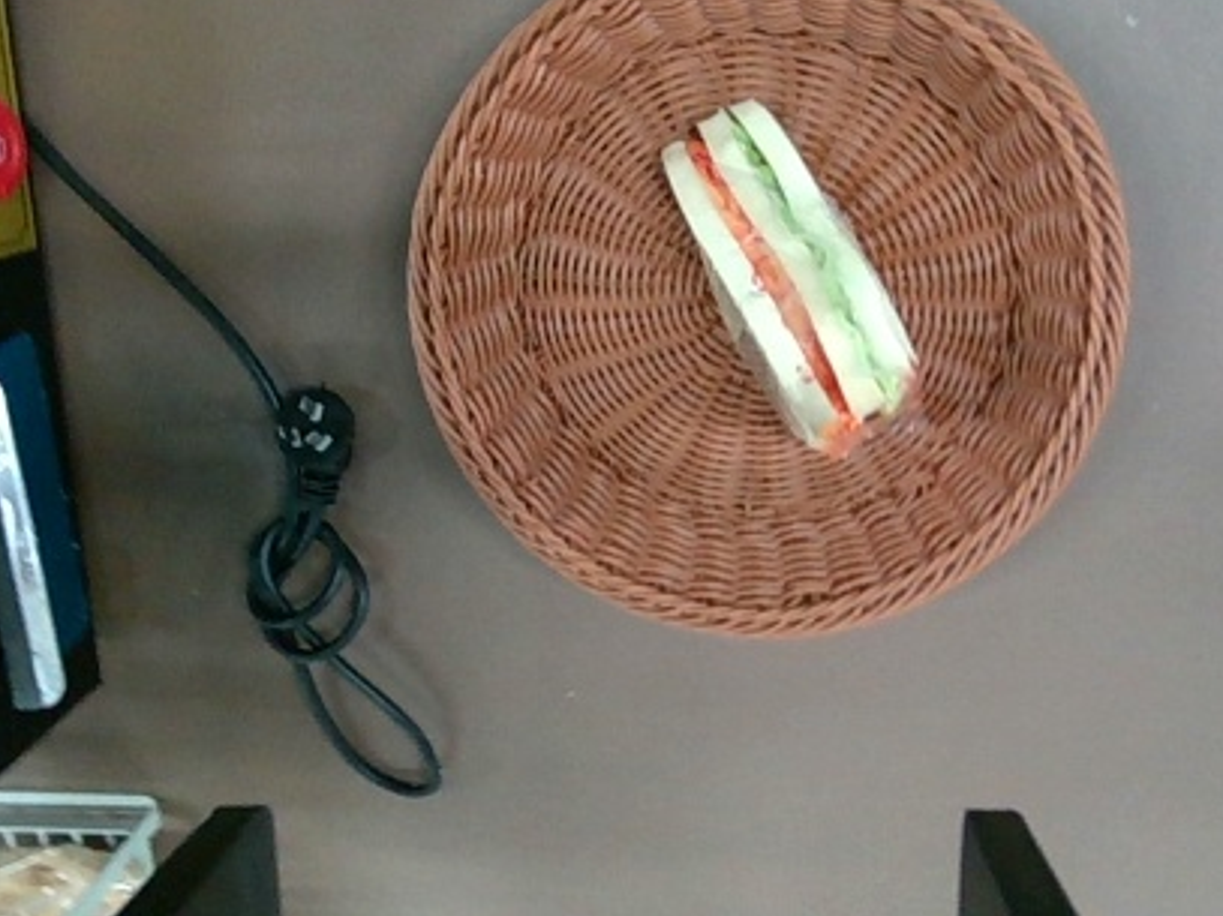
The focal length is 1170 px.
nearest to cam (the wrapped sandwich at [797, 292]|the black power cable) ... the wrapped sandwich
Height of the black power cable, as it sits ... 1.2 inches
